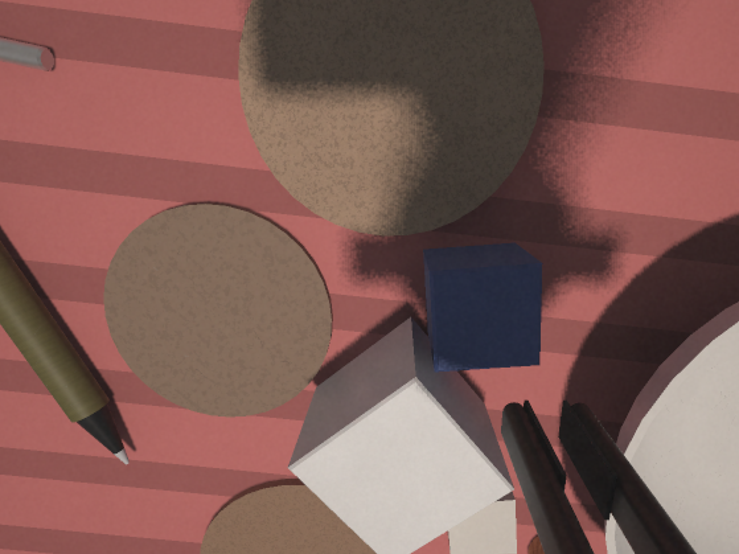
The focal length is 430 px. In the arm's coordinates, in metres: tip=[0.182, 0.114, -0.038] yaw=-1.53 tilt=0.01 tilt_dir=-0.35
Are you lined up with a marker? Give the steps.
Marker: at (40, 336)
Going straight down, the gripper lands at: (506, 351)
Error right in the picture ≈ -0.170 m
Error up in the picture ≈ -0.005 m (measured parallel to the ground, though from here the point appears above the landing spot)
Picture right, in the arm's axes = (cos(yaw), sin(yaw)) = (cos(-1.53), sin(-1.53)) = (0.041, -0.999)
Picture up, in the arm's axes = (-sin(yaw), cos(yaw)) = (0.999, 0.041)
Move = error right × picture right + error up × picture up = -0.170 × (0.041, -0.999) + (-0.005) × (0.999, 0.041) = (-0.012, 0.170) m
New position = tip + move = (0.182, 0.114) + (-0.012, 0.170) = (0.170, 0.284) m
Length of the move = √((-0.012)² + 0.170²) = 0.170 m
Lined up (within 0.02 m)? 0.170 ≥ 0.02, so no
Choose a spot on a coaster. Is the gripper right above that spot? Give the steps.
Coaster: at (390, 89)
Going straight down, the gripper lands at: (506, 351)
Error right in the picture ≈ -0.038 m
Error up in the picture ≈ 0.082 m
Picture right, in the arm's axes = (cos(yaw), sin(yaw)) = (cos(-1.53), sin(-1.53)) = (0.041, -0.999)
Picture up, in the arm's axes = (-sin(yaw), cos(yaw)) = (0.999, 0.041)
Move = error right × picture right + error up × picture up = -0.038 × (0.041, -0.999) + 0.082 × (0.999, 0.041) = (0.080, 0.041) m
New position = tip + move = (0.182, 0.114) + (0.080, 0.041) = (0.262, 0.155) m
Length of the move = √(0.080² + 0.041²) = 0.090 m
Lined up (within 0.02 m)? 0.090 ≥ 0.02, so no
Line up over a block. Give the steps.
Block: at (483, 307)
Going straight down, the gripper lands at: (506, 351)
Error right in the picture ≈ -0.008 m
Error up in the picture ≈ 0.015 m
Picture right, in the arm's axes = (cos(yaw), sin(yaw)) = (cos(-1.53), sin(-1.53)) = (0.041, -0.999)
Picture up, in the arm's axes = (-sin(yaw), cos(yaw)) = (0.999, 0.041)
Move = error right × picture right + error up × picture up = -0.008 × (0.041, -0.999) + 0.015 × (0.999, 0.041) = (0.015, 0.009) m
New position = tip + move = (0.182, 0.114) + (0.015, 0.009) = (0.197, 0.123) m
Length of the move = √(0.015² + 0.009²) = 0.017 m
Lined up already (within 0.02 m)? 0.017 < 0.02, so yes
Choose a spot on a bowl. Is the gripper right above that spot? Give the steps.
Bowl: at (735, 448)
Going straight down, the gripper lands at: (506, 351)
Error right in the picture ≈ 0.110 m
Error up in the picture ≈ -0.060 m
Picture right, in the arm's axes = (cos(yaw), sin(yaw)) = (cos(-1.53), sin(-1.53)) = (0.041, -0.999)
Picture up, in the arm's axes = (-sin(yaw), cos(yaw)) = (0.999, 0.041)
Move = error right × picture right + error up × picture up = 0.110 × (0.041, -0.999) + (-0.060) × (0.999, 0.041) = (-0.055, -0.112) m
New position = tip + move = (0.182, 0.114) + (-0.055, -0.112) = (0.127, 0.002) m
Length of the move = √((-0.055)² + (-0.112)²) = 0.125 m
Lined up (within 0.02 m)? 0.125 ≥ 0.02, so no
